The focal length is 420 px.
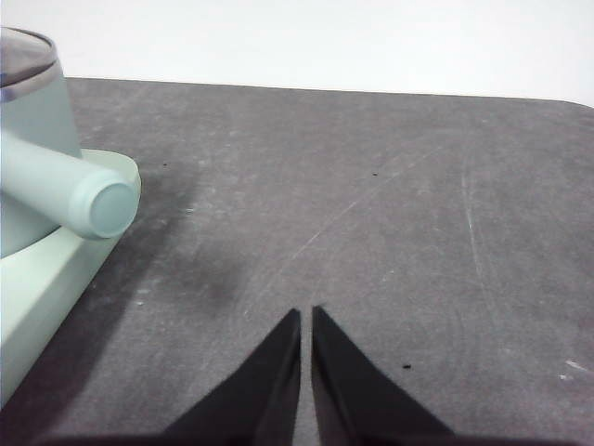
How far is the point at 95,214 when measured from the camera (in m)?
0.17

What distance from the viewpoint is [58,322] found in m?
0.23

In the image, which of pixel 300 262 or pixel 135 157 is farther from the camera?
pixel 135 157

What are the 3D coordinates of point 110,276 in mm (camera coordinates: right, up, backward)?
(-138, -39, -301)

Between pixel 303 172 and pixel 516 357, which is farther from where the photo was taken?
pixel 303 172

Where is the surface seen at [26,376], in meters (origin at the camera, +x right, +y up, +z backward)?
(-0.154, -0.086, -0.231)

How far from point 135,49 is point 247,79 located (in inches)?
6.96

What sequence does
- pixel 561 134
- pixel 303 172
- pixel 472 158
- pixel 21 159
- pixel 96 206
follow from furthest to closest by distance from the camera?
pixel 561 134 > pixel 472 158 > pixel 303 172 > pixel 21 159 > pixel 96 206

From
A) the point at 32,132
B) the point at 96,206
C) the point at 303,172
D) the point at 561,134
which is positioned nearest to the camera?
the point at 96,206

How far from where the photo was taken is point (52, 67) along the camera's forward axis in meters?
0.24

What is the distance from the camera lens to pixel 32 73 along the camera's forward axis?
0.722 ft

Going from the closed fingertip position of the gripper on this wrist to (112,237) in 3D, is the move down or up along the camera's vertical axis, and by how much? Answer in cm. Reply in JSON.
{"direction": "up", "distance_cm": 2.3}

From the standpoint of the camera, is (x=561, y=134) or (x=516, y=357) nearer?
(x=516, y=357)

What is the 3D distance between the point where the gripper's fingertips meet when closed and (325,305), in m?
0.17

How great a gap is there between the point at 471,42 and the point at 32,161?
0.62m

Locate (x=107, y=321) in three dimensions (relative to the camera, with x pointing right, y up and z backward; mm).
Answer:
(-125, -63, -267)

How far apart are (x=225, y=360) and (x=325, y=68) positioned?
20.77 inches

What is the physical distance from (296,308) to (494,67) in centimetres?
54.8

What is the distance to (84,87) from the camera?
2.097 feet

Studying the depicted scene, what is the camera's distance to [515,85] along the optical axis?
654 mm

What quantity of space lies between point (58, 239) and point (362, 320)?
19.2 cm

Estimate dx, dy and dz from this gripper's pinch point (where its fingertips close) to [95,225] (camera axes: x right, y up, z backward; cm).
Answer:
(-8.9, 2.8, -5.3)

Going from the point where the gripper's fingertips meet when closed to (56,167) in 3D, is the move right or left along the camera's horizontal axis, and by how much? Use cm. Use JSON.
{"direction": "left", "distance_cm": 10.9}

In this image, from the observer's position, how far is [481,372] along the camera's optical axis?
246 millimetres

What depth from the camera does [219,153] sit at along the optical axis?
0.47 m

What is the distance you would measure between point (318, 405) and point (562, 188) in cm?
42.6

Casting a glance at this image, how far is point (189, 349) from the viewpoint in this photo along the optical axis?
25.2 cm
